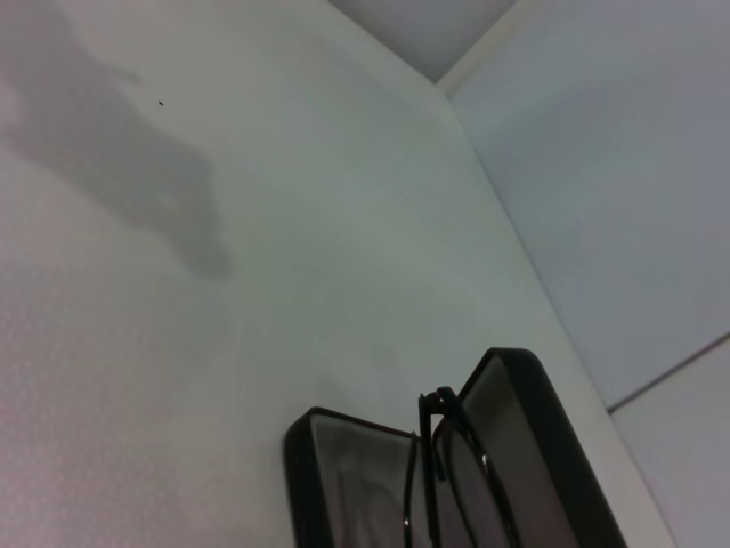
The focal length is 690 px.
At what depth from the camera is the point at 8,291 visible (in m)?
0.197

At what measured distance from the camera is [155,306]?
0.231 m

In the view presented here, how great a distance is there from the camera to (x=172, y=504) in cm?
19.1

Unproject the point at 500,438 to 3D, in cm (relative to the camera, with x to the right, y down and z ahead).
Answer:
(4.0, 5.1, 21.9)

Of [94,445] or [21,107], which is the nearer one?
[94,445]

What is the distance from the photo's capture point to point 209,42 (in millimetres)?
375

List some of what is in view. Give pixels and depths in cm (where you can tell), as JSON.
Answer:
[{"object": "glasses", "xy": [435, 457]}, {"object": "case", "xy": [343, 474], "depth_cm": 22.5}]

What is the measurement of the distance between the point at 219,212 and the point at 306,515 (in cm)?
13.2

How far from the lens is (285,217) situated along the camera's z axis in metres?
0.321

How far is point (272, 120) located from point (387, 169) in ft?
0.321

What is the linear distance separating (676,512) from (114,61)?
386mm

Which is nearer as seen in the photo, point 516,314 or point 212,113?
point 212,113

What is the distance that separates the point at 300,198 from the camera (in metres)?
0.341

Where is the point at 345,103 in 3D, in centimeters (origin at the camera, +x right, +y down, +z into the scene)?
(-1.9, -11.6, 46.5)

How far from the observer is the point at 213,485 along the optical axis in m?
0.203

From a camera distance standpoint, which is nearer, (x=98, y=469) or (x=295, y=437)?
(x=98, y=469)

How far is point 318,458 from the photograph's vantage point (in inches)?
8.70

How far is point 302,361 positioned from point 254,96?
17.3 cm
